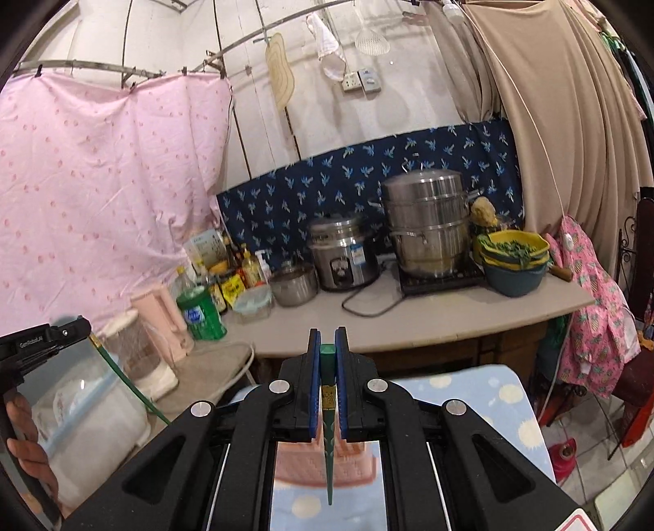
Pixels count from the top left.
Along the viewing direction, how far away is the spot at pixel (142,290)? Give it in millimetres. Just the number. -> 626
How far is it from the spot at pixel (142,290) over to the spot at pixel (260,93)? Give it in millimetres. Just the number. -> 1077
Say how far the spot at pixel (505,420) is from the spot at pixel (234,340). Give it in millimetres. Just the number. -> 792
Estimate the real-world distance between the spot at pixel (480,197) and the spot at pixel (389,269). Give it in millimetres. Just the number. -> 470
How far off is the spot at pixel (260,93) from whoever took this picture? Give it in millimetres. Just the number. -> 1020
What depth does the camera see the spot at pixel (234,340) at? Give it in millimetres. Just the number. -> 789
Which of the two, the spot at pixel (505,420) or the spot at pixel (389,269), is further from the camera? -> spot at pixel (389,269)
